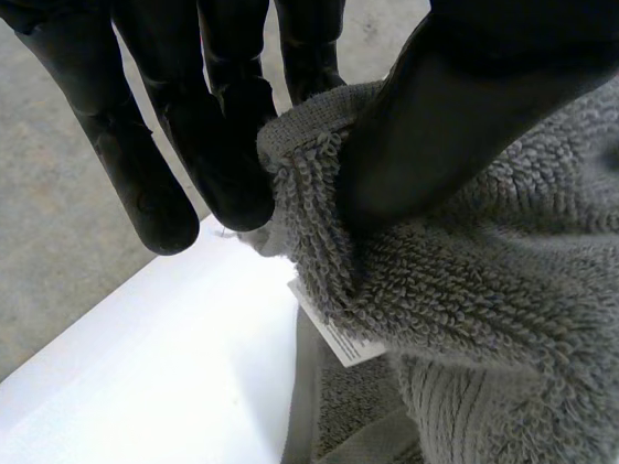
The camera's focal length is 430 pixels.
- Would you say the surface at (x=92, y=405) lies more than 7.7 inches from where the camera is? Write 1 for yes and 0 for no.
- 1
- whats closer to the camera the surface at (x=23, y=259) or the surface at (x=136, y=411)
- the surface at (x=136, y=411)
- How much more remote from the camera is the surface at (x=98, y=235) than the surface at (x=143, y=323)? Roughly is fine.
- ~4 inches
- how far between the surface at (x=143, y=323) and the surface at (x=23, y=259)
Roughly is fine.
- ~8 inches
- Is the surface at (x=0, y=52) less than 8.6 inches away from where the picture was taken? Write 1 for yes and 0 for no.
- 0
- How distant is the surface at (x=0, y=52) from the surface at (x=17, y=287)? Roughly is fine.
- ~11 inches
